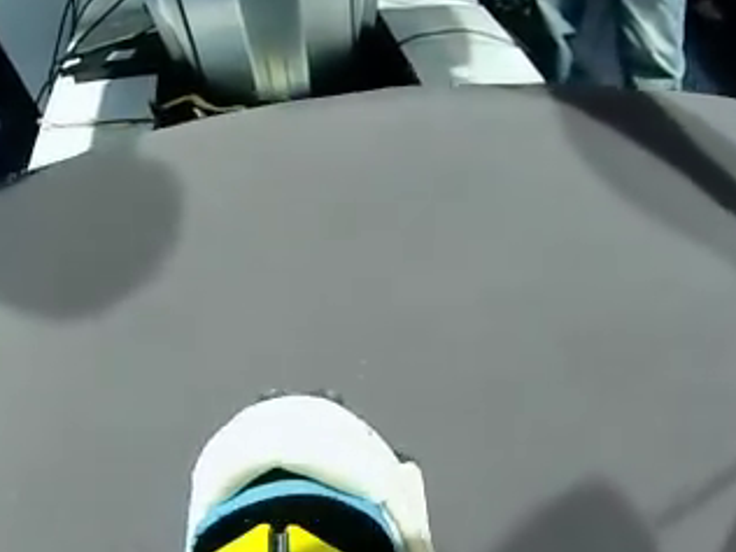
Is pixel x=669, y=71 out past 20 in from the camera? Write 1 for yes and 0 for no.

1

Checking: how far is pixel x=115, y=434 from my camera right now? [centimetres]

Roughly 21.8 cm

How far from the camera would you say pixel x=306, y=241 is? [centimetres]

Roughly 28.0 cm

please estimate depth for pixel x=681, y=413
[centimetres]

Roughly 23.1 cm

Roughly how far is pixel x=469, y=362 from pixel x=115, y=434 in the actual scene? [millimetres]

Roughly 186 mm

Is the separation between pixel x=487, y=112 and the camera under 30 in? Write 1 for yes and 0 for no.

1

